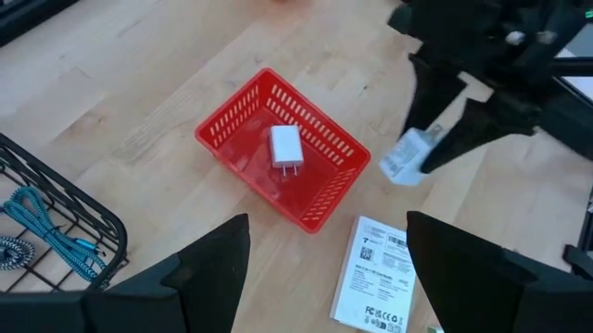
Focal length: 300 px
Is the white plug block @ (284, 137) to your left, gripper-wise?
Answer: yes
For alignment with the red basket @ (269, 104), how should the TCP move sideways and vertically in the tool frame? Answer in a sentence.
Answer: Centering the claw on the red basket means moving it 4.7cm left and 0.5cm up.
How far in front of the end effector tip, along its axis, is the white plug block @ (284, 137)? Answer in a sentence.
Answer: In the pointing direction, the distance still to close between the jaws and the white plug block @ (284, 137) is 23.6cm.
